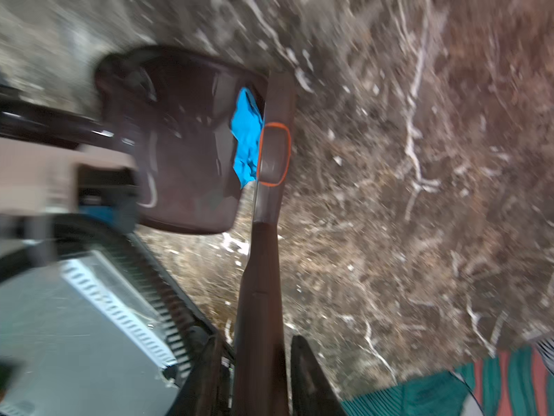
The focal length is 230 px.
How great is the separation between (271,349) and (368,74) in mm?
243

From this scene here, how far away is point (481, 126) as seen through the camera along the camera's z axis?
27.2cm

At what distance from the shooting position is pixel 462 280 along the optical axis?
0.370 m

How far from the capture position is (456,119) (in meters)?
0.266

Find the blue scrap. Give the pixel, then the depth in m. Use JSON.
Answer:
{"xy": [246, 140], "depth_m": 0.243}

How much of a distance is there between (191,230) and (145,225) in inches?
2.27

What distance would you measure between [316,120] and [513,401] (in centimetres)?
60.8

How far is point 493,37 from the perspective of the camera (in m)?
0.238

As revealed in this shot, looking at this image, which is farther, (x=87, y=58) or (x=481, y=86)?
(x=481, y=86)

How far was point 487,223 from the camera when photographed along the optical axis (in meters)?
0.329

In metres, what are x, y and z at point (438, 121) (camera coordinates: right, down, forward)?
(0.165, -0.084, 0.265)

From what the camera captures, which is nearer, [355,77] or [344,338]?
[355,77]

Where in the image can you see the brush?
(274,154)

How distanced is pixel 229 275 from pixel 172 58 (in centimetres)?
24.6

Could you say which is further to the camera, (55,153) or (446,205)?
(446,205)

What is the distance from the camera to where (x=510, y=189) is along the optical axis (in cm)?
31.1

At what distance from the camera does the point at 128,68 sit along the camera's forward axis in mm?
202

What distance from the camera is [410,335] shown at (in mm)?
416

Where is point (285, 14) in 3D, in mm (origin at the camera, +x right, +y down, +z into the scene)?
(6, -155, 208)

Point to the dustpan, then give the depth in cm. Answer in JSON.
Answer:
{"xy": [176, 144], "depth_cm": 23.6}
